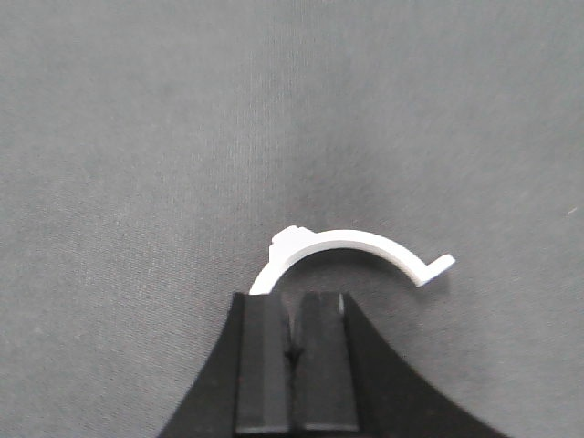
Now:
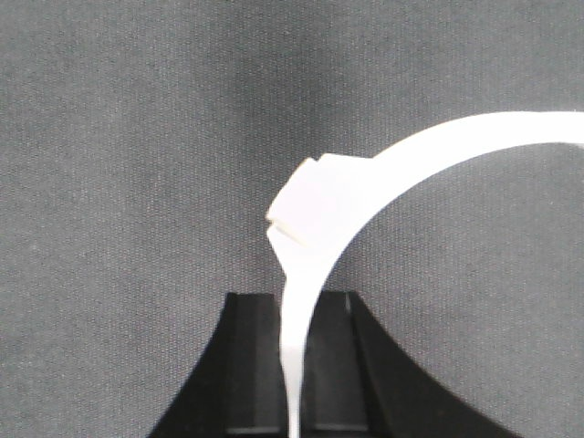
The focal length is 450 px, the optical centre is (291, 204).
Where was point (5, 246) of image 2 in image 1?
[10, 334]
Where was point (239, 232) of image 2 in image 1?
[218, 312]
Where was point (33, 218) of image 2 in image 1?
[38, 307]
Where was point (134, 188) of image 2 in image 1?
[128, 276]
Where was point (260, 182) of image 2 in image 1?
[239, 265]
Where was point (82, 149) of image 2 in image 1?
[89, 244]
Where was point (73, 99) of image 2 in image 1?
[88, 204]
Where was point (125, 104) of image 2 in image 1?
[130, 206]
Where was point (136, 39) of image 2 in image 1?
[144, 156]
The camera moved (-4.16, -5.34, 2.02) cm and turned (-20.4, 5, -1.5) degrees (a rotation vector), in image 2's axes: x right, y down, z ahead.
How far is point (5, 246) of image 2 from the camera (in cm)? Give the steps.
Same point in image 1: (10, 334)
Lens distortion: small
Corrected for the turn = (10, 334) rotated by (20.4, -5, 1.5) degrees = (-38, 165)
Disparity in y = 165 - 246 = -81 px
Pixels from centre = 165 - 204 = -39 px
Depth = (focal length * move down - pixels from centre * move ahead) / disparity = (450 * (-5.34) - (-39) * 2.02) / (-81) = (-2403 - (-78.78)) / (-81) = -2324.22 / (-81) = 28.7 cm
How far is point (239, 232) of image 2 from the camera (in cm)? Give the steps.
Same point in image 1: (218, 312)
Lens distortion: small
Corrected for the turn = (218, 312) rotated by (20.4, -5, 1.5) degrees = (178, 147)
Disparity in y = 147 - 232 = -85 px
Pixels from centre = 147 - 204 = -57 px
Depth = (focal length * move down - pixels from centre * move ahead) / disparity = (450 * (-5.34) - (-57) * 2.02) / (-85) = (-2403 - (-115.14)) / (-85) = -2287.86 / (-85) = 26.9 cm
